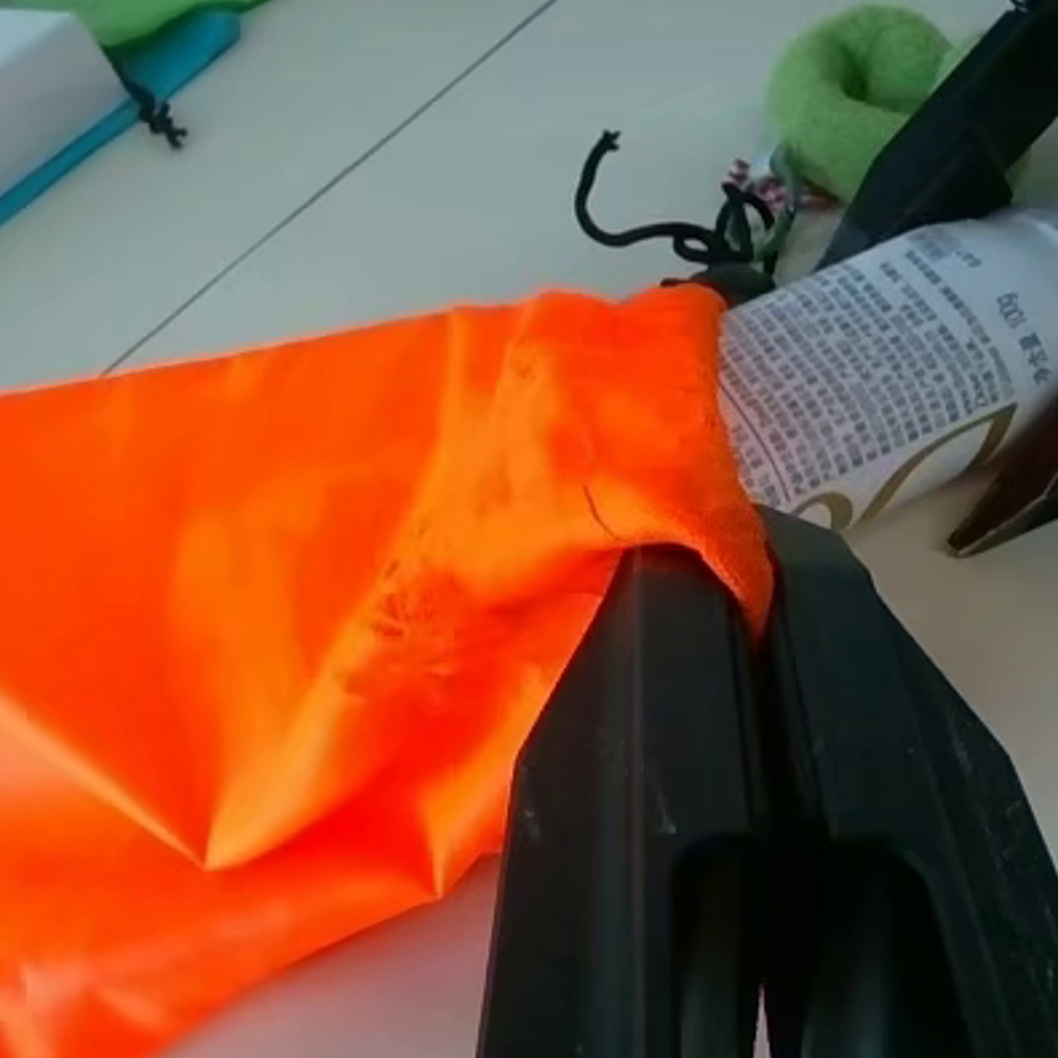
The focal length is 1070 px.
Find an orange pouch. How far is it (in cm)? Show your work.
Position in the image: (228, 626)
Opposite edges: (182, 363), (296, 964)
Span in pixels = √((296 - 182)² + (964 - 363)²) = 612 px
True span ≈ 9.3 cm
Distance from the camera = focal length × true span / span in pixels = 1070 × 9.3 / 612 = 16.3 cm
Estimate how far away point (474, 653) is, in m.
0.116
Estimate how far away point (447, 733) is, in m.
0.129
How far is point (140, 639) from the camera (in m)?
0.157
